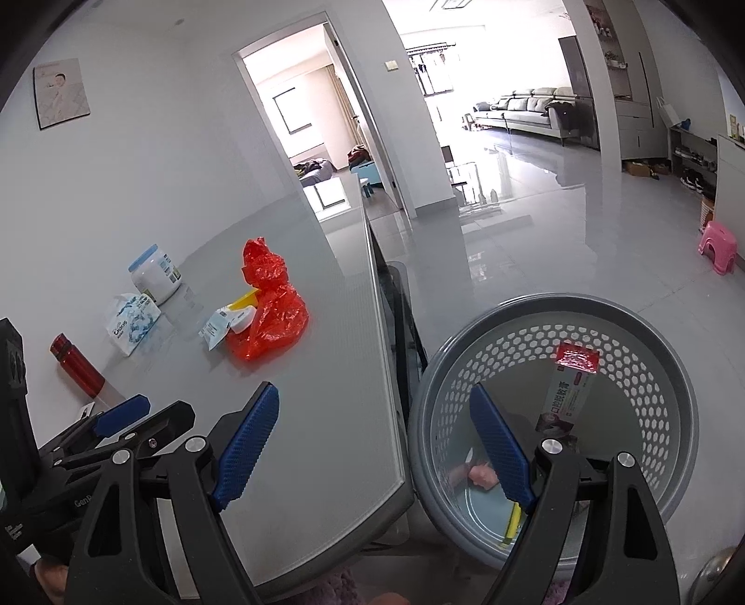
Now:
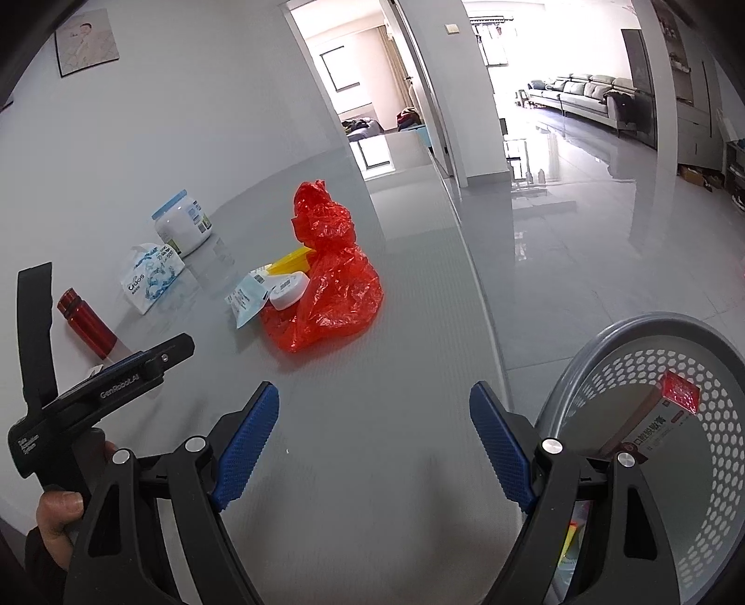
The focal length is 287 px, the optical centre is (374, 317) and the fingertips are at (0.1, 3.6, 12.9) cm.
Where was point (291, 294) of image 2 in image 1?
[245, 321]
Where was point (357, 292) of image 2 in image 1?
[290, 316]
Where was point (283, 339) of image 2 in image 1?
[241, 353]
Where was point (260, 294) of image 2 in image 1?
[224, 325]
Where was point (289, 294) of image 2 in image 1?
[243, 321]
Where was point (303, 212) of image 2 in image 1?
[250, 262]
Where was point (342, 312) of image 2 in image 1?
[280, 330]
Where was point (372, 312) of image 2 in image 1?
[300, 328]
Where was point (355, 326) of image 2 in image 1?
[289, 338]
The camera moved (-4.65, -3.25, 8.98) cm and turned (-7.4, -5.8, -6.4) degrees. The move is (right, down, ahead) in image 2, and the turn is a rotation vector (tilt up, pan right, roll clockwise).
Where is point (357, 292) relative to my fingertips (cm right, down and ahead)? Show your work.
Match in image 1: (290, 316)
Lens distortion: too large to triangulate
Depth by eye ≈ 23.3 cm
Right of the camera = (x − centre x) × depth / focal length = (357 − 374) × 23.3 / 287 = -1.4 cm
Down from the camera = (y − centre y) × depth / focal length = (292 − 317) × 23.3 / 287 = -2.0 cm
Offset = (right, down, depth) − fingertips = (-1.4, -2.0, 23.3) − (0.1, 3.6, 12.9) = (-1.5, -5.6, 10.4) cm
Between the fingers? no
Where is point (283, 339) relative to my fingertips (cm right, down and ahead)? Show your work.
Match in image 1: (241, 353)
Lens distortion: small
With the camera's turn undone = (241, 353) rotated by (7.4, 5.8, 6.4) degrees = (274, 302)
Parallax in y = 302 − 339 = -37 px
Pixels from centre = 302 − 317 = -15 px
Depth = (focal length × move down − pixels from centre × move ahead) / parallax = (287 × (-3.25) − (-15) × 8.98) / (-37) = (-932.75 − (-134.7)) / (-37) = -798.05 / (-37) = 21.6 cm
Right of the camera ≈ -7.0 cm
Down from the camera ≈ 1.7 cm
Offset = (right, down, depth) − fingertips = (-7.0, 1.7, 21.6) − (0.1, 3.6, 12.9) = (-7.1, -1.9, 8.7) cm
Between the fingers? no
